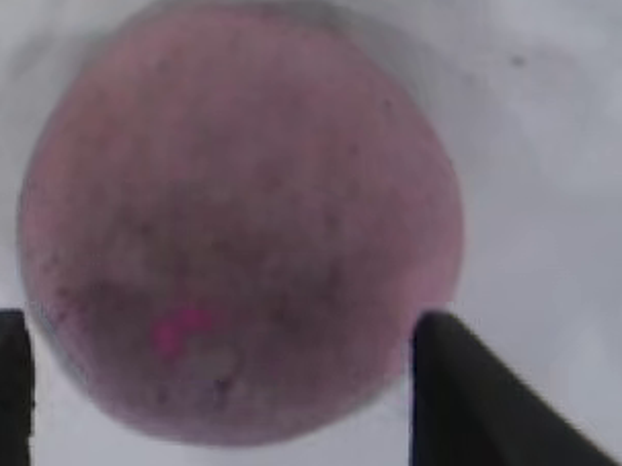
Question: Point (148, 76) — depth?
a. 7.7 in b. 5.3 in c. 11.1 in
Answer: b. 5.3 in

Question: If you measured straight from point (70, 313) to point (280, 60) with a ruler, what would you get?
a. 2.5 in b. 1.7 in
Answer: b. 1.7 in

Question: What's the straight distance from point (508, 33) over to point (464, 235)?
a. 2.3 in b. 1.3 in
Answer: b. 1.3 in

